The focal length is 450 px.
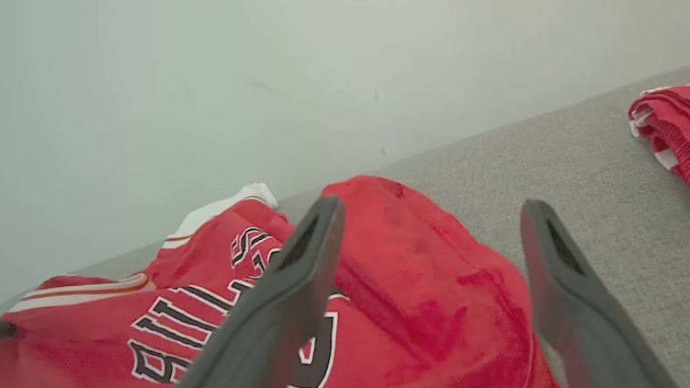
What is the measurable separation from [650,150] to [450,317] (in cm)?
20.1

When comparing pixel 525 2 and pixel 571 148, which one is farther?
pixel 525 2

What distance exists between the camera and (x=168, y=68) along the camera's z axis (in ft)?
2.439

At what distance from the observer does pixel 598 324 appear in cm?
6.9

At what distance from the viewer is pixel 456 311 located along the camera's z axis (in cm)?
22.2

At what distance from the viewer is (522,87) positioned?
2.168 feet

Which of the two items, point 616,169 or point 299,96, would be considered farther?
point 299,96

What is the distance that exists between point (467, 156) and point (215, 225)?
0.236 m

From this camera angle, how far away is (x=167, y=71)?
747mm

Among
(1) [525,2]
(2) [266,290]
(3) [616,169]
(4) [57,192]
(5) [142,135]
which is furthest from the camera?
(4) [57,192]

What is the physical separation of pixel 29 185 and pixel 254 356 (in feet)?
3.276

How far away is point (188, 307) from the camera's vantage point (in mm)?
350

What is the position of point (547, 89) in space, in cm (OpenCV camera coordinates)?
(31.5, -16.2, 65.6)

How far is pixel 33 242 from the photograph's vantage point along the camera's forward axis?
99.9cm

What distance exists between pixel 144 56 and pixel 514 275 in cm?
68.9

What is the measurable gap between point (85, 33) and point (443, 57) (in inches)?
21.20

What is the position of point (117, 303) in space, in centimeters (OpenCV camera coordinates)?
(-15.6, 7.5, 36.0)

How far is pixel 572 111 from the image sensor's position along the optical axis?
0.395m

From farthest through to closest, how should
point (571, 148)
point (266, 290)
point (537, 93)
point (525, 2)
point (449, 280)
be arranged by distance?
point (537, 93) > point (525, 2) > point (571, 148) > point (449, 280) > point (266, 290)

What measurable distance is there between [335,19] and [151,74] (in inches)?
12.11

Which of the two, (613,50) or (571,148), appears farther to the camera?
(613,50)

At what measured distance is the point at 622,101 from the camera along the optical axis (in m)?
0.369

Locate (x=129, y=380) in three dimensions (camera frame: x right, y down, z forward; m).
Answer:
(-0.133, 0.116, 0.325)
